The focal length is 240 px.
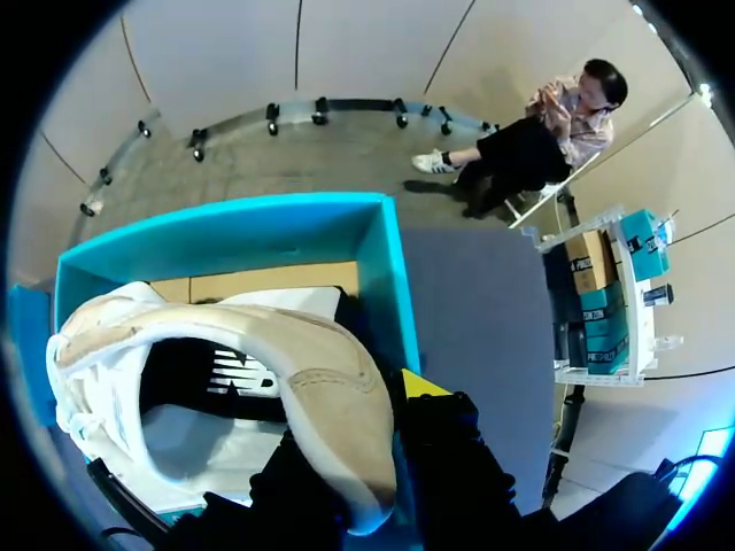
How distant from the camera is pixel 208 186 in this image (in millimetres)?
983

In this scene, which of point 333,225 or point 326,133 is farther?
point 326,133

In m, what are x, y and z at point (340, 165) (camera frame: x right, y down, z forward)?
(-0.234, -0.627, 1.182)

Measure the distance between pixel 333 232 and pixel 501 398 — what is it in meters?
0.316

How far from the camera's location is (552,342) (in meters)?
0.339

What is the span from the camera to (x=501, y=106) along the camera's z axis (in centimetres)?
131.2

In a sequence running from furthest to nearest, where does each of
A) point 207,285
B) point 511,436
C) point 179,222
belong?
point 511,436 > point 207,285 > point 179,222

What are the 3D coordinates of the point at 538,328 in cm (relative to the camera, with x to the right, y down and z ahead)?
(25.3, 7.6, 33.4)

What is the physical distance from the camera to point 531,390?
1.013 feet

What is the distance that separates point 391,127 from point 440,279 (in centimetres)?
143.0

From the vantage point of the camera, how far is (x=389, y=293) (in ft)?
0.504

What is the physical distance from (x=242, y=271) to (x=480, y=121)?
6.704 ft

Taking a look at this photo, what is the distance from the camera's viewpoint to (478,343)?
302 mm

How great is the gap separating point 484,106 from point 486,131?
26.9 cm

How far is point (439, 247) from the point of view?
0.317 metres

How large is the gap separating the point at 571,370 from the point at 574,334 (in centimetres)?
21.6

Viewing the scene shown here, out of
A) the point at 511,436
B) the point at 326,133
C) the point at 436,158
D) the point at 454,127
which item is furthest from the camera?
the point at 454,127

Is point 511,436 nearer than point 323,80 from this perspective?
Yes

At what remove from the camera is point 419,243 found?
31.0 cm

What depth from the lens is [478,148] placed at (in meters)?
0.863

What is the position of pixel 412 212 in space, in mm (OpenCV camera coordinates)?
(151, -362, 1218)

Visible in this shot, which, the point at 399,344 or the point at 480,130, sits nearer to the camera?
the point at 399,344

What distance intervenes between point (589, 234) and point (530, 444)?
105.8cm
